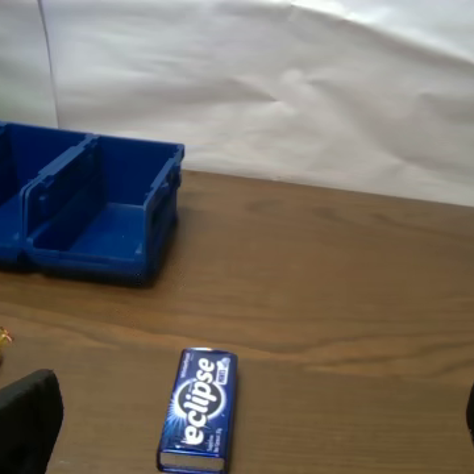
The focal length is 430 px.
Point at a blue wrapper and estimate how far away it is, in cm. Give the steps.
Location: (195, 440)
Endpoints: (169, 408), (231, 415)
Span in the image = √((231 − 169)² + (415 − 408)²) = 62 px
Real span ≈ 3.7 cm
Distance = focal length × real span / span in the image = 430 × 3.7 / 62 = 25.7 cm
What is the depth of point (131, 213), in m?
0.479
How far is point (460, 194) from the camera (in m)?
0.625
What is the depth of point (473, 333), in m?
0.385
